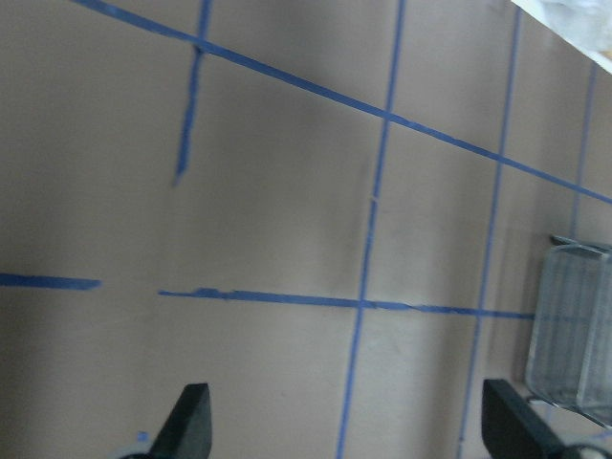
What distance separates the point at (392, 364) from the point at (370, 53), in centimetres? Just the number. 41.8
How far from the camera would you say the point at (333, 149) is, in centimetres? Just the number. 54.2
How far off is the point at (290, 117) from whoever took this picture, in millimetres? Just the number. 508
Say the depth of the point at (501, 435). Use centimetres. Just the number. 12.8
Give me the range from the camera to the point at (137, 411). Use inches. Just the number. 17.5
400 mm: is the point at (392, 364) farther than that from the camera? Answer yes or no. Yes.
